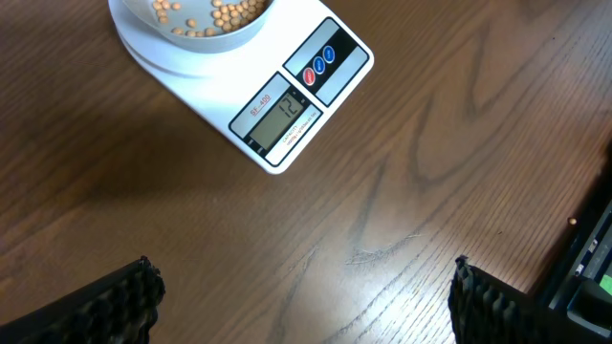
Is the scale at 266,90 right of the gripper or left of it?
Left.

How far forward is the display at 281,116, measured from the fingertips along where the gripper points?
About 19.7 centimeters along the axis.

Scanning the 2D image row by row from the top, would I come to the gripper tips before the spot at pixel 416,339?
Yes.

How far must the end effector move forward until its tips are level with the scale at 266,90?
I'd say 20.4 centimeters.

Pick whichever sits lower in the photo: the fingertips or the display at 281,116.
In the photo, the fingertips appear lower than the display at 281,116.

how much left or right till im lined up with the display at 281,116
That's 2.3 centimeters to the left.

